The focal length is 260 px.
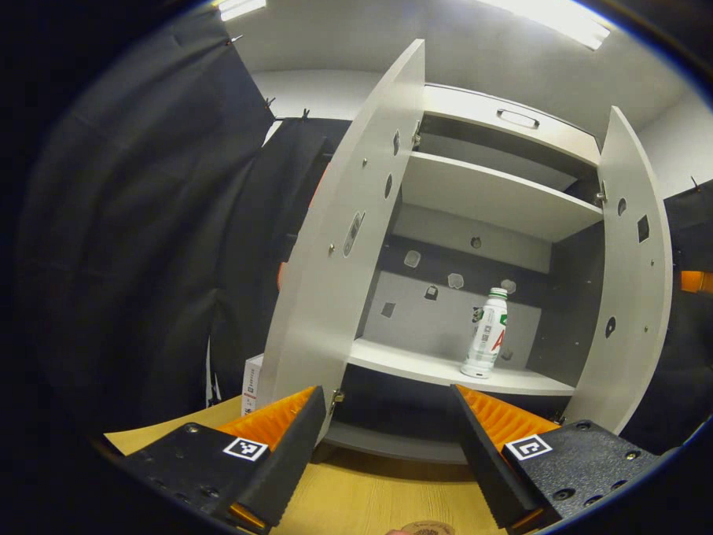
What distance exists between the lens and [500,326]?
1.323ft

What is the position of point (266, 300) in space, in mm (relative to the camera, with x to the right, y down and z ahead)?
(-350, 141, 926)

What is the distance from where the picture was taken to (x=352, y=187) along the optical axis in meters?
0.210

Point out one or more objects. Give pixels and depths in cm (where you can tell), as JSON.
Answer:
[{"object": "white bottle", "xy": [485, 333], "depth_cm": 41.0}, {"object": "box", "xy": [251, 384], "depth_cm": 41.2}, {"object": "wooden table", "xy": [374, 500]}, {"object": "round sticker", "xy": [428, 532]}]

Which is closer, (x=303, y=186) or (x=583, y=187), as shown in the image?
(x=583, y=187)

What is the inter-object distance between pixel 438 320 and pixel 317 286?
0.539m

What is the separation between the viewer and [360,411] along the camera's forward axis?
52.9 centimetres

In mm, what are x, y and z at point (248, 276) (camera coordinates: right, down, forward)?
(-416, 38, 898)

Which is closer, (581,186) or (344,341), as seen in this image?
(344,341)

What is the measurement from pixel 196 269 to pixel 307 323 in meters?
0.706

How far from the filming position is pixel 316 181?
36.97 inches

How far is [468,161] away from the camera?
1.985ft

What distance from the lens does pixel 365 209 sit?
0.269 m

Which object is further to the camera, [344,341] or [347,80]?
[347,80]

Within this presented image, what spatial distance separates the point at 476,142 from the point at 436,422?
32.63 inches

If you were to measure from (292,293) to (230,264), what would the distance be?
79.2 cm

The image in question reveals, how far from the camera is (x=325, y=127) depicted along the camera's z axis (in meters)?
0.990

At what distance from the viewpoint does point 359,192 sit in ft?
0.759
